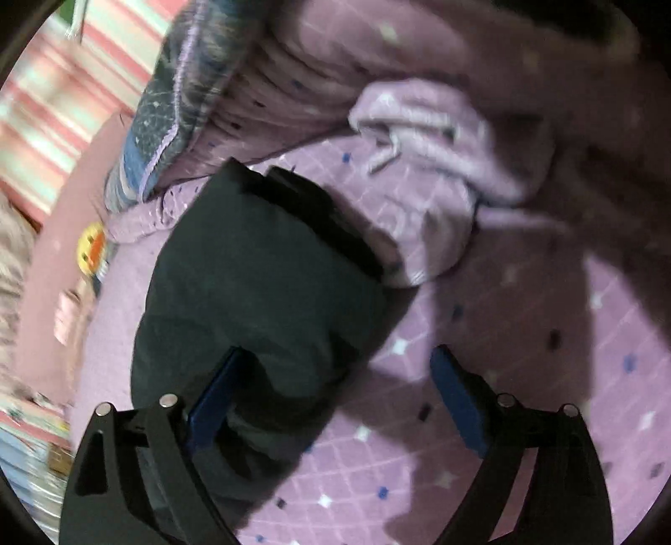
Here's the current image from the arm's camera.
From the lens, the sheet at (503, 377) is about 8.4 cm away.
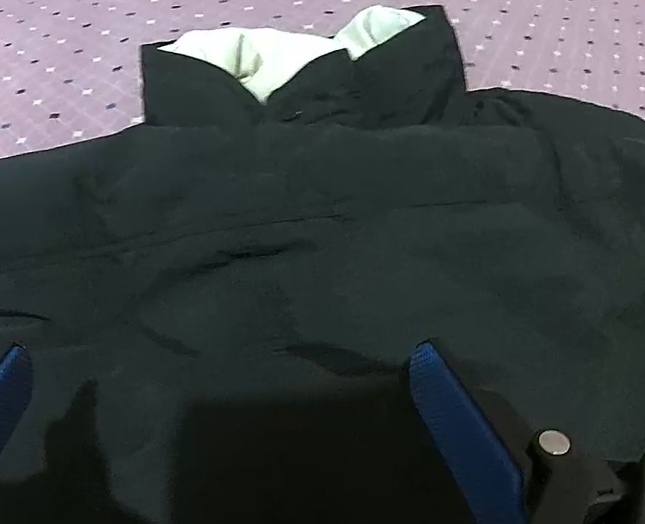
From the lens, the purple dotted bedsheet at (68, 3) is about 44.5 cm away.
